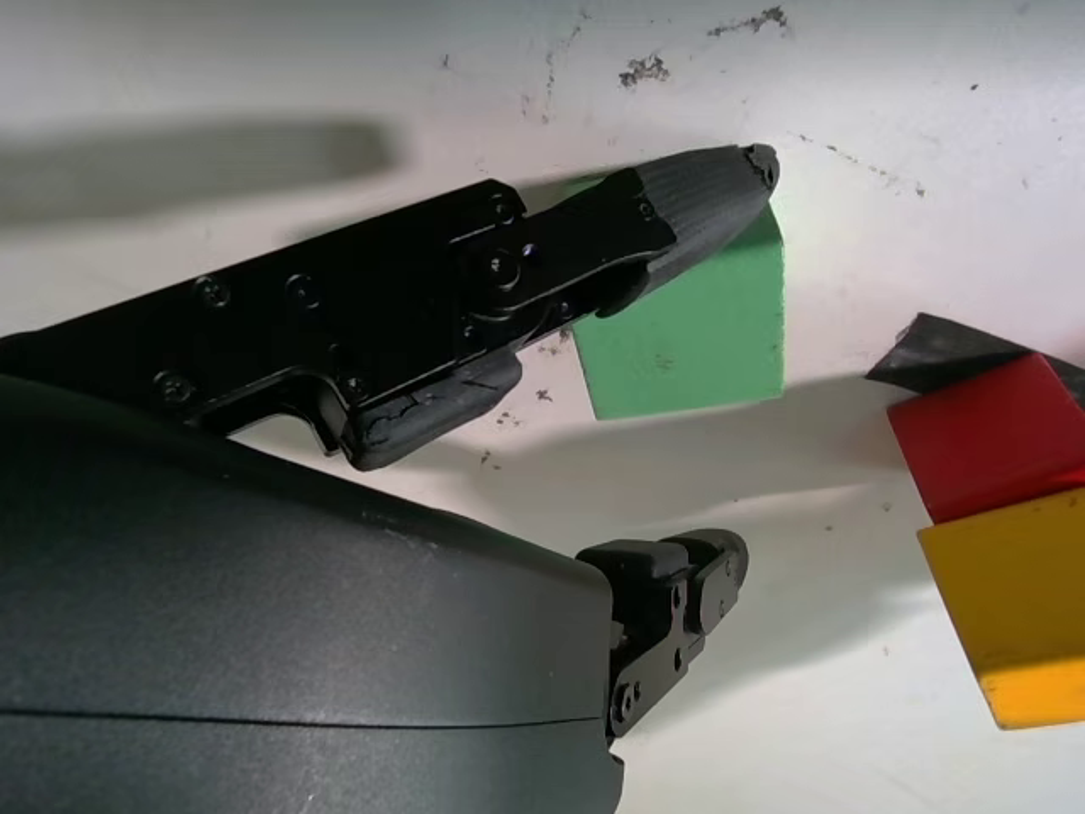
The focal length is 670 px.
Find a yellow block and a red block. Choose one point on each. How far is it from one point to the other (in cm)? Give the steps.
Yellow block: pixel (1007, 567), depth ≈ 18.3 cm
Red block: pixel (992, 441), depth ≈ 20.0 cm
Gap across the image ≈ 3.5 cm
Depth gap = 20.0 - 18.3 = 1.7 cm
Distance = √(gap across the image² + depth gap²) = √(3.5² + 1.7²) = 3.9 cm
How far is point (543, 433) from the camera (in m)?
0.249
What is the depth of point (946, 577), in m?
0.191
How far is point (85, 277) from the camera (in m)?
0.200
